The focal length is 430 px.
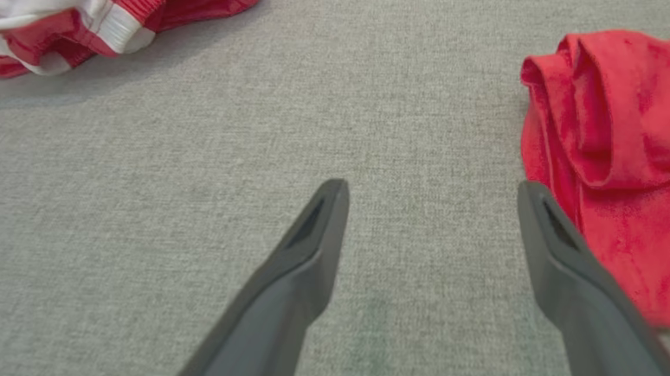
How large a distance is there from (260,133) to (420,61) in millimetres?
81

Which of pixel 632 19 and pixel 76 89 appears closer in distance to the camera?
pixel 632 19

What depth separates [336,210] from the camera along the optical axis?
3.84 inches

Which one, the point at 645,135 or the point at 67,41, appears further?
the point at 67,41

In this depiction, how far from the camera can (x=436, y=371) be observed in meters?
0.121

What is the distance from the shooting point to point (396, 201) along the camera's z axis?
0.153m

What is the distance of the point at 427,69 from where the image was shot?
192mm

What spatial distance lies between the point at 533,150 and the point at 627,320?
100 mm

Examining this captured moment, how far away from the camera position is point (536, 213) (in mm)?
85

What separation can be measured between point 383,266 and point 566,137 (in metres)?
0.075

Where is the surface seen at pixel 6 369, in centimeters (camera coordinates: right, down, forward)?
(-10.2, 5.7, 15.0)

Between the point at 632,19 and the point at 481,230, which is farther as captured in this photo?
the point at 632,19

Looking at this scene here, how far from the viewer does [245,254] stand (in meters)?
0.154

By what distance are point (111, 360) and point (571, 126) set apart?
6.44 inches

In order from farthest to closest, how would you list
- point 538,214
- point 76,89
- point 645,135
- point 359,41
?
point 76,89 > point 359,41 > point 645,135 > point 538,214

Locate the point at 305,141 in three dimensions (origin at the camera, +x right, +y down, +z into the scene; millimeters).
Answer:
(-12, -19, 179)

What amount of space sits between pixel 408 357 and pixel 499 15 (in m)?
0.178

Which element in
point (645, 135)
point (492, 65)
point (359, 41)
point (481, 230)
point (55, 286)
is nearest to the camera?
point (645, 135)

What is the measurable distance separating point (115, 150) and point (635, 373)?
0.666ft

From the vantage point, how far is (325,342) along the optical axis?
0.132m

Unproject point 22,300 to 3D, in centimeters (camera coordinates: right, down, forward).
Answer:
(-10.6, 3.8, 16.4)

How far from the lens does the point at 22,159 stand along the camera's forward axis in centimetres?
21.0

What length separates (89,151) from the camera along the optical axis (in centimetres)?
20.2
